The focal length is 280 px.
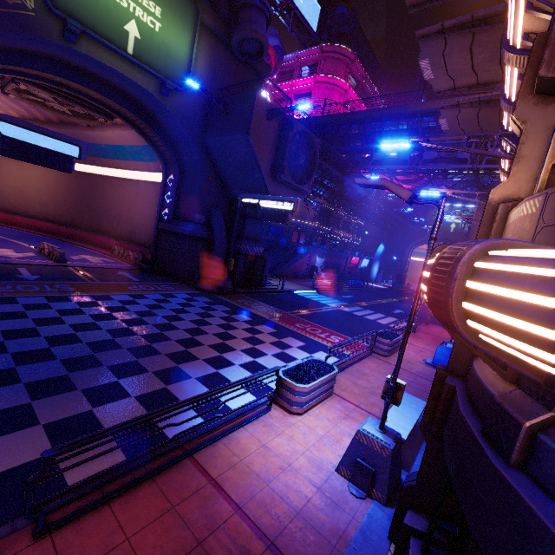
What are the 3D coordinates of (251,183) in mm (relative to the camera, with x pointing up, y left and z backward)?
(7078, 1990, -20875)

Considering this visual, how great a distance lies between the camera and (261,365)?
10.3 m

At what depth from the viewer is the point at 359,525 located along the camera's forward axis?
4734mm

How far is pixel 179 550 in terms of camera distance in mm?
3840

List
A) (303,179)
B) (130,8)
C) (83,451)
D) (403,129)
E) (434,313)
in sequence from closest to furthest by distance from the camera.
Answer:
(434,313)
(83,451)
(130,8)
(303,179)
(403,129)

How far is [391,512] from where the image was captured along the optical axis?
16.6 feet

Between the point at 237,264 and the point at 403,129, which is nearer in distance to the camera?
the point at 237,264

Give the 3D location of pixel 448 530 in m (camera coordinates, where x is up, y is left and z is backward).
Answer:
(-3.26, -2.21, -3.58)

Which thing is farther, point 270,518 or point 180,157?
point 180,157

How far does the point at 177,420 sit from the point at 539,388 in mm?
6724

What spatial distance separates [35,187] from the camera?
32375 mm

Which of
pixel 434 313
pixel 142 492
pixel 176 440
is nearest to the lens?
pixel 434 313

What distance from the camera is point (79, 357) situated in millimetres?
8367

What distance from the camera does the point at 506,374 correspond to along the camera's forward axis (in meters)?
2.84

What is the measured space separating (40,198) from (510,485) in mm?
43674

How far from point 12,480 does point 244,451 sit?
3837 millimetres

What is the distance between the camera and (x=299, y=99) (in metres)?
49.1

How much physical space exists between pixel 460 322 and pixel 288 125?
20.4 m

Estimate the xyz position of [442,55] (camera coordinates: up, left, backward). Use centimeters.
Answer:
(855, -635, -1067)

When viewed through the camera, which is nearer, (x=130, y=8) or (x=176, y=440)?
(x=176, y=440)

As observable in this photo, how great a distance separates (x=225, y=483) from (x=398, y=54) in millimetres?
88842

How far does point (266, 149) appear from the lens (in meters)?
19.1

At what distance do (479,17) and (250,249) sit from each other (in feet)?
60.7
